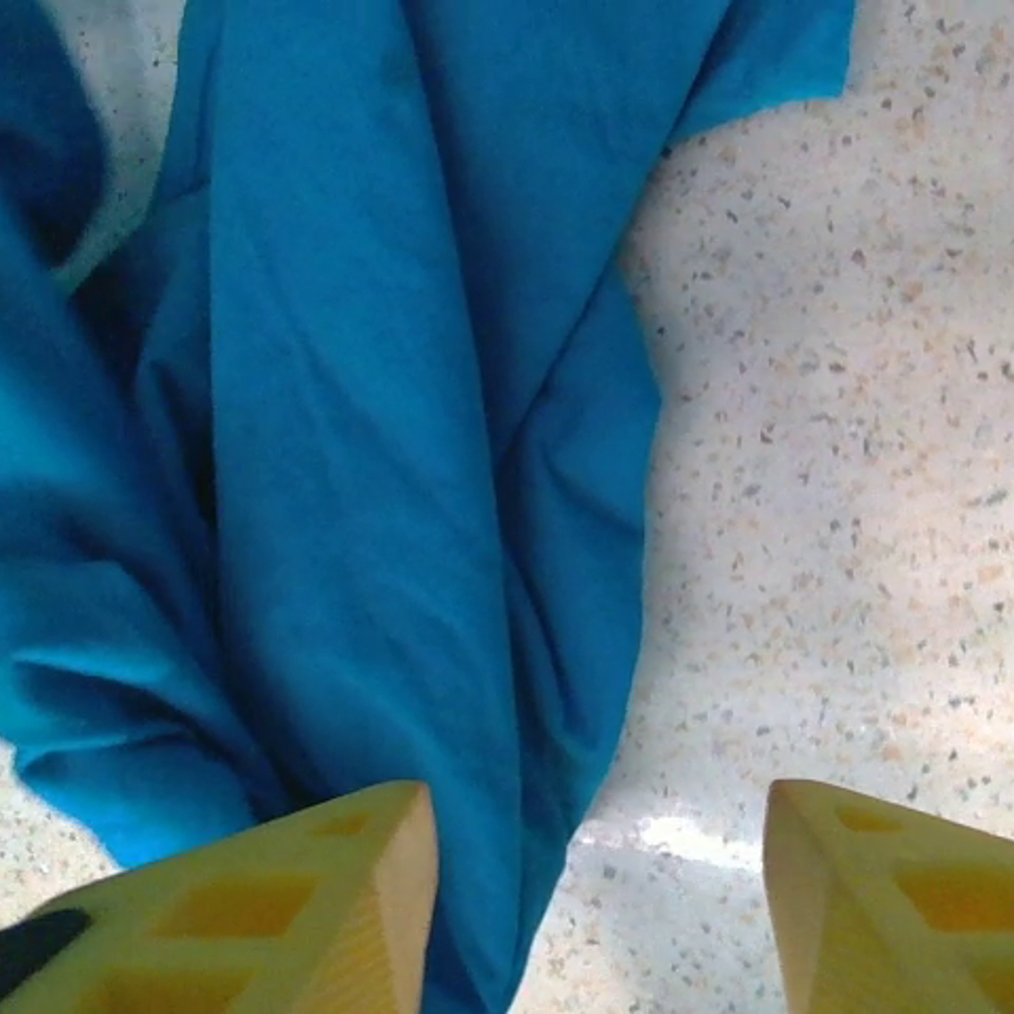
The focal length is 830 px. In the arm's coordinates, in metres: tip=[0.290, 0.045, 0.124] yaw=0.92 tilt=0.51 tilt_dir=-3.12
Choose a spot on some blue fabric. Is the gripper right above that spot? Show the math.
Blue fabric: pixel (284, 501)
Where the gripper would land: (750, 626)
Offset right in the image ≈ -0.087 m
Offset up in the image ≈ 0.033 m
Image right, in the arm's axes = (cos(yaw), sin(yaw)) = (cos(0.92), sin(0.92)) = (0.606, 0.796)
Image up, in the arm's axes = (-sin(yaw), cos(yaw)) = (-0.796, 0.606)
Move = offset right · image right + offset up · image up = -0.087 · (0.606, 0.796) + 0.033 · (-0.796, 0.606) = (-0.079, -0.049) m
Goal = tip + move = (0.290, 0.045) + (-0.079, -0.049) = (0.211, -0.004) m
Distance to move = √((-0.079)² + (-0.049)²) = 0.093 m
Lined up (within 0.02 m)? 0.093 ≥ 0.02, so no
